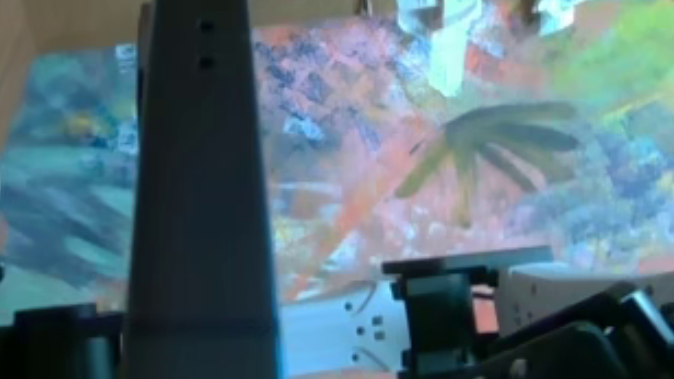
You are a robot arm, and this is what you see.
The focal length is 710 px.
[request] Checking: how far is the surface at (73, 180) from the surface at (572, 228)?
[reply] ~843 mm
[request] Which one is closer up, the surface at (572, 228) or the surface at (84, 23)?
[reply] The surface at (84, 23) is closest.
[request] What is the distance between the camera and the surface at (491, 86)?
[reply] 1087 mm, roughly.
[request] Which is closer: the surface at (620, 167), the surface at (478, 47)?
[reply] The surface at (478, 47) is closer.
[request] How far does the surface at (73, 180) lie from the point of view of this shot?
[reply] Estimated at 1058 mm.
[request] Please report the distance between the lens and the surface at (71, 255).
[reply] About 1141 mm.
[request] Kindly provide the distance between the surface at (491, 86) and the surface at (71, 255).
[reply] The distance is about 714 mm.
